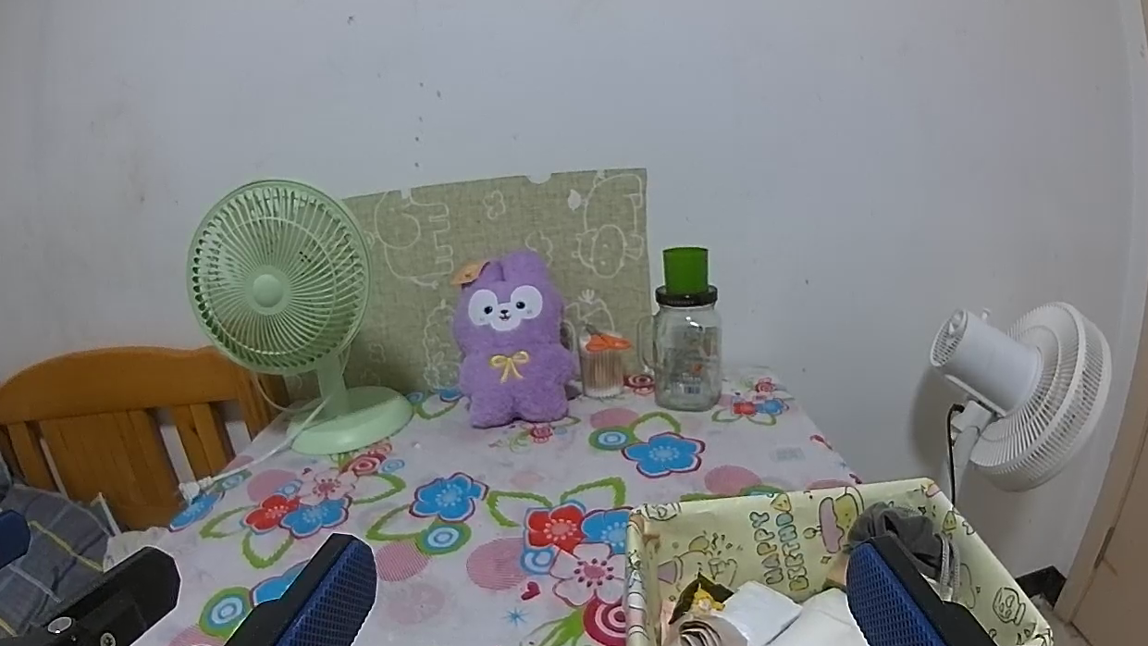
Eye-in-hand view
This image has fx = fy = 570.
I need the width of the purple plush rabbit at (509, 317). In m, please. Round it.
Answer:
Probably around 0.12 metres.
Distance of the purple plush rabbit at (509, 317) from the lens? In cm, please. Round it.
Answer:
It's 67 centimetres away.
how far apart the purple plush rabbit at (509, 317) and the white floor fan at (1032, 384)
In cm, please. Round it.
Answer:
Roughly 71 centimetres.
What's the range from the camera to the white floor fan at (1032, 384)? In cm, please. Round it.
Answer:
Its depth is about 63 centimetres.
